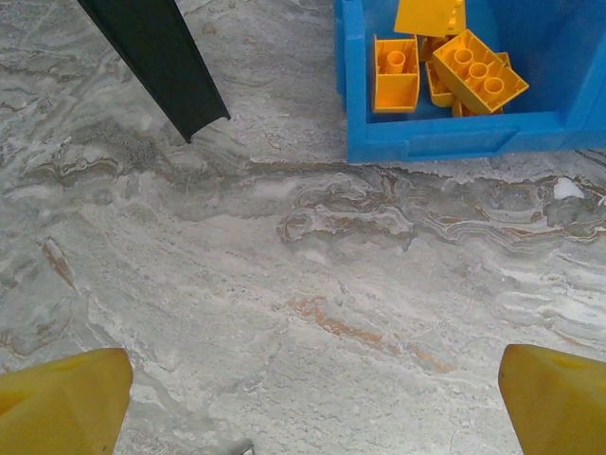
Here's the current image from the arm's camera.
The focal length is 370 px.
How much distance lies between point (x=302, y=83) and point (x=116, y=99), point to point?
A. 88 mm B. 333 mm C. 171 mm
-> C.
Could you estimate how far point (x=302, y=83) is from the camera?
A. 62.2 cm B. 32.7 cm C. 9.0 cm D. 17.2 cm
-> B.
